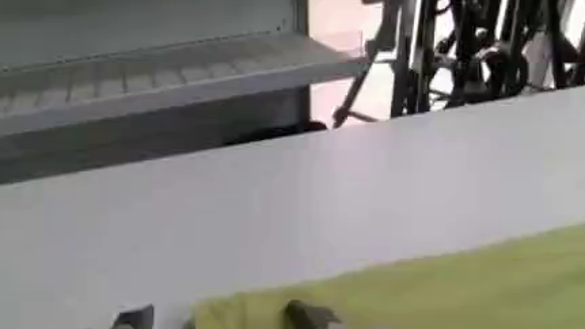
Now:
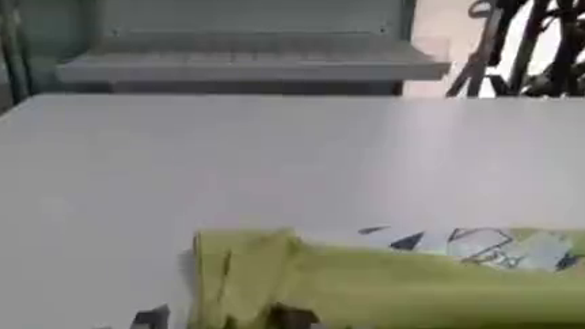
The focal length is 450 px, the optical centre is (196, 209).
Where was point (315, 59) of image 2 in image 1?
[221, 72]
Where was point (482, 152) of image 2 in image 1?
[558, 208]
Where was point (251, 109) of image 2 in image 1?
[191, 182]
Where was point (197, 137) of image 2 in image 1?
[127, 266]
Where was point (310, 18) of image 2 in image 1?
[199, 25]
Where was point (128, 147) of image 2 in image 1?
[8, 320]
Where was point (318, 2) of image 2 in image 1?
[204, 6]
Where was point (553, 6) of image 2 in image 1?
out of view
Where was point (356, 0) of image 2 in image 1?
[244, 0]
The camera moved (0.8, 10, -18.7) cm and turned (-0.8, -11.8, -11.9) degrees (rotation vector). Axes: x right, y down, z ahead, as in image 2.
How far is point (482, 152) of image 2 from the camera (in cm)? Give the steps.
In image 1: (558, 208)
Lens distortion: small
With the camera's turn undone = (558, 208) rotated by (0.8, 11.8, 11.9) degrees = (733, 303)
Disparity in x = 733 - 482 = 251 px
Pixels from centre = 733 - 196 = 537 px
Depth = (focal length · move right - pixels from centre · move ahead) / disparity = (450 · 0.8 - 537 · (-18.7)) / 251 = (360 - (-10041.9)) / 251 = 10401.9 / 251 = 41.4 cm
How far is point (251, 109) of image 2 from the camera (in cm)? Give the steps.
In image 1: (191, 182)
Lens distortion: small
With the camera's turn undone = (191, 182) rotated by (0.8, 11.8, 11.9) degrees = (291, 184)
Disparity in y = 184 - 109 = 75 px
Pixels from centre = 184 - 209 = -25 px
Depth = (focal length · move down - pixels from centre · move ahead) / disparity = (450 · 10 - (-25) · (-18.7)) / 75 = (4500 - 467.5) / 75 = 4032.5 / 75 = 53.8 cm
